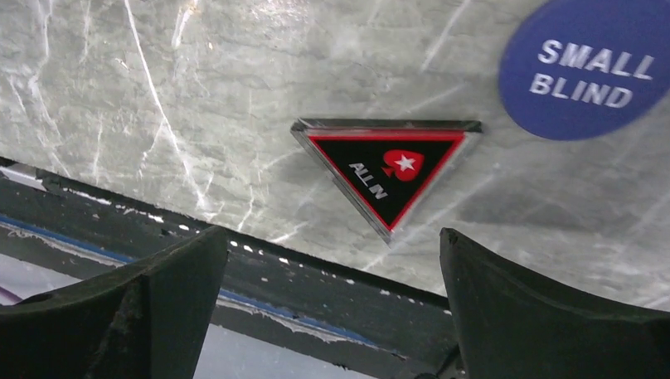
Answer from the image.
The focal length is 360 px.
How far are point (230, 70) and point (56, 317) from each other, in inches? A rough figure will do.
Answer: ~4 inches
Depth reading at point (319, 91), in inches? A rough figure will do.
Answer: ~5 inches
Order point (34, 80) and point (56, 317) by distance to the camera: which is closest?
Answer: point (56, 317)
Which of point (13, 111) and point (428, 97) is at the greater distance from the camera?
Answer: point (13, 111)
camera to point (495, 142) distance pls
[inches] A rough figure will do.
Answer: ~5 inches
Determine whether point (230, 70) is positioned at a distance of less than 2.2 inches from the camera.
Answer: no
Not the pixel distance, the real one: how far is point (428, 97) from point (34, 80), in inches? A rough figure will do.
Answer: ~7 inches
